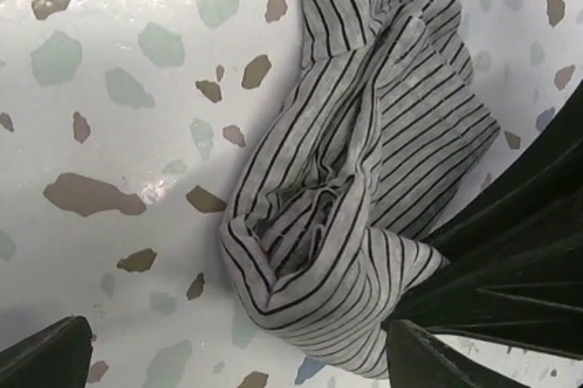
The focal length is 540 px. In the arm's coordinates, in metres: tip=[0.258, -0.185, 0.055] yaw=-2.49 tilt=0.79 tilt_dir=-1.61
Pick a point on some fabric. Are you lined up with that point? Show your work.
Fabric: at (382, 128)
Spot straight below the gripper: (169, 283)
Offset right in the image ≈ 0.085 m
Offset up in the image ≈ 0.052 m
Image right, in the arm's axes = (cos(yaw), sin(yaw)) = (cos(-2.49), sin(-2.49)) = (-0.795, -0.606)
Image up, in the arm's axes = (-sin(yaw), cos(yaw)) = (0.606, -0.795)
Move = offset right × image right + offset up × image up = 0.085 × (-0.795, -0.606) + 0.052 × (0.606, -0.795) = (-0.036, -0.093) m
New position = tip + move = (0.258, -0.185) + (-0.036, -0.093) = (0.222, -0.278) m
Length of the move = √((-0.036)² + (-0.093)²) = 0.100 m
Lined up (within 0.02 m)? 0.100 ≥ 0.02, so no
